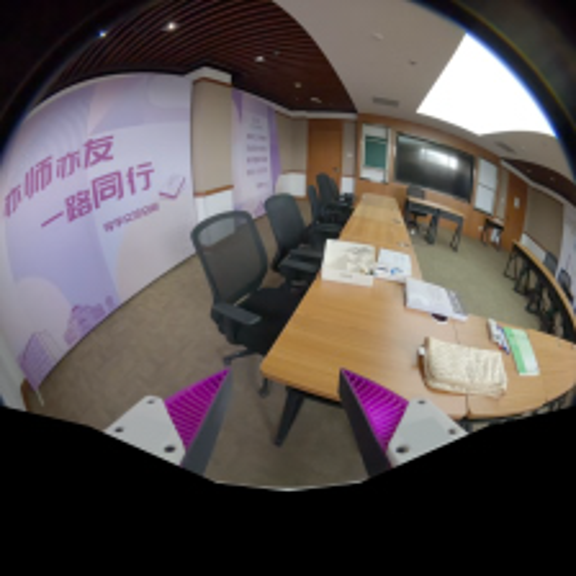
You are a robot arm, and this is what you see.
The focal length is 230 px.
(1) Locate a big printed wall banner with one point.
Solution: x=104, y=207
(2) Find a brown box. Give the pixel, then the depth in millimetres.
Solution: can't see any brown box
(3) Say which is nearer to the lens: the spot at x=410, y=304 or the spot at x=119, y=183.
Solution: spot at x=410, y=304
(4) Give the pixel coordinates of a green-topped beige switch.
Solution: not found
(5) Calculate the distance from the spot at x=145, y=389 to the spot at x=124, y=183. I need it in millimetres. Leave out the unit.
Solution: 1816
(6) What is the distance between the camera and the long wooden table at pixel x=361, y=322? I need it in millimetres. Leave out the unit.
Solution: 702
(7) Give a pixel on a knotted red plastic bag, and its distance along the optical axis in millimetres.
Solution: no knotted red plastic bag in view
